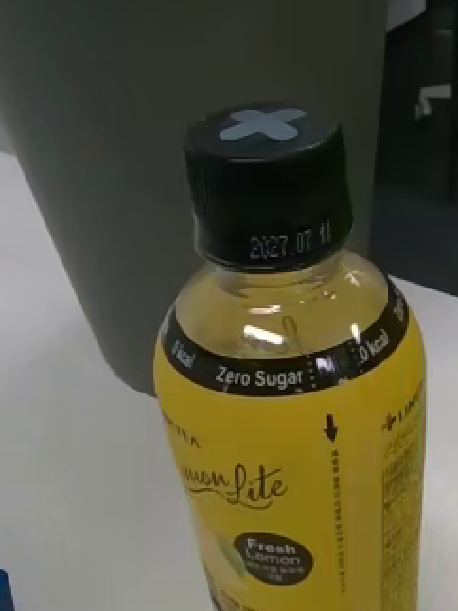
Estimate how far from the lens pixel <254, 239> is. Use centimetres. 14
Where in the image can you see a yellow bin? Not in the image.
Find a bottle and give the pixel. <292, 470>
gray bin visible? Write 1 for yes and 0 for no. 1
